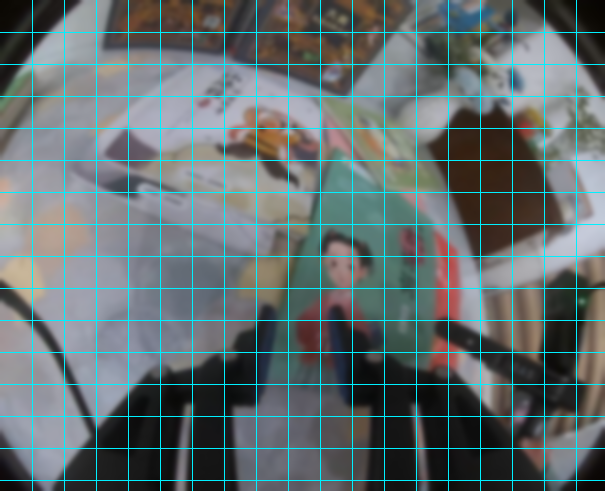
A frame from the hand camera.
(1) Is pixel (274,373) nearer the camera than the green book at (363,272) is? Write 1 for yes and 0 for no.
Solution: 1
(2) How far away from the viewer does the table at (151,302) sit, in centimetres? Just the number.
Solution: 11.6
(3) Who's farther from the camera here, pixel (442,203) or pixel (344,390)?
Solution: pixel (442,203)
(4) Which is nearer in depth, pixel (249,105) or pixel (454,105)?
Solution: pixel (249,105)
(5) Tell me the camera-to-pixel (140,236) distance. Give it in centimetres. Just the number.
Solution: 12.4
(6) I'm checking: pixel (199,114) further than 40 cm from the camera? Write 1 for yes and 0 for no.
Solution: 0
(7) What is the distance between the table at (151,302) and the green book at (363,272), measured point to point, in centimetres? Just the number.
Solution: 16.3
